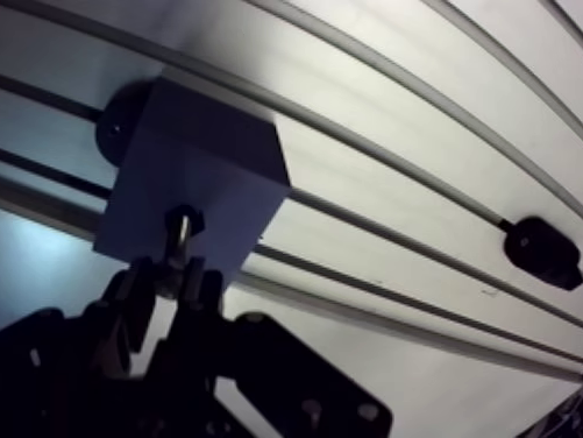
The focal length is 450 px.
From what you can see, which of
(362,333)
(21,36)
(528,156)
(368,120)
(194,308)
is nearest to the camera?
(194,308)

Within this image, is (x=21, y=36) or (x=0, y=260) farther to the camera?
(x=0, y=260)

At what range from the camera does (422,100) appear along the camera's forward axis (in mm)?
260

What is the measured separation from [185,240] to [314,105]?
0.114m

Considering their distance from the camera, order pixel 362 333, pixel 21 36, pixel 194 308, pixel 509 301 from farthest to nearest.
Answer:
pixel 509 301
pixel 362 333
pixel 21 36
pixel 194 308

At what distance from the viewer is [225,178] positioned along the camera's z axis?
0.196 m

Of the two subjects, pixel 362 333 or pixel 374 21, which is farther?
pixel 362 333

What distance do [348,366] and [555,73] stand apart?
297 mm

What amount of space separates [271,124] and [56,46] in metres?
0.133

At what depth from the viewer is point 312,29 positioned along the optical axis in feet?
0.771

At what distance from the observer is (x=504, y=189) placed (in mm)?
308

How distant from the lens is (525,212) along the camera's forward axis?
32.4 centimetres

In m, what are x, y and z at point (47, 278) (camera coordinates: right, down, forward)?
(-0.177, 0.043, 0.288)

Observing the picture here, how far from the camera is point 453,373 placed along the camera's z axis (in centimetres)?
42.5

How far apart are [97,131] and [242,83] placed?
8.8cm

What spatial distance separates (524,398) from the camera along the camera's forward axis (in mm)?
502

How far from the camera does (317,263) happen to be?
33.8 cm

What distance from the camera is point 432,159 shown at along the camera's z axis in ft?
0.936

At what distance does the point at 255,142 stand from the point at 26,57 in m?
0.142

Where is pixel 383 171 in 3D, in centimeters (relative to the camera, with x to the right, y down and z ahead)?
(6.0, -3.1, 28.7)

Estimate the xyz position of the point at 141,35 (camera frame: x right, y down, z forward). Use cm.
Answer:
(-7.8, -9.9, 21.4)

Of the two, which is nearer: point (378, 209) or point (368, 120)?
point (368, 120)
